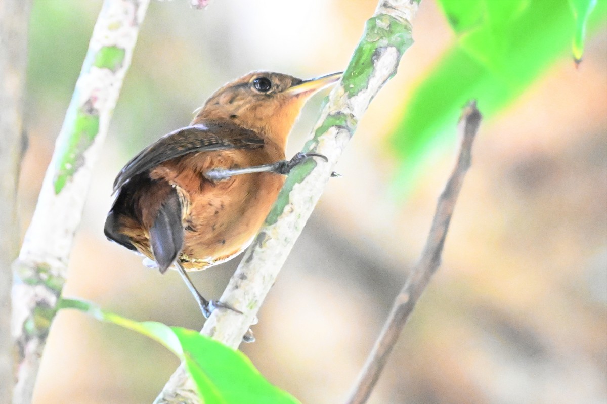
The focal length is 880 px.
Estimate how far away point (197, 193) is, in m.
0.28
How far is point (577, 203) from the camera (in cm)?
38.6
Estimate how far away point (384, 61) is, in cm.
24.4
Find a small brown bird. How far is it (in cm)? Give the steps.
Location: (209, 177)
Opposite edges: (142, 254), (335, 73)
Span in the image = √((335 - 142)² + (254 - 73)²) = 265 px
Physical span ≈ 8.7 cm
Depth = focal length · physical span / span in the image = 880 · 8.7 / 265 = 28.9 cm
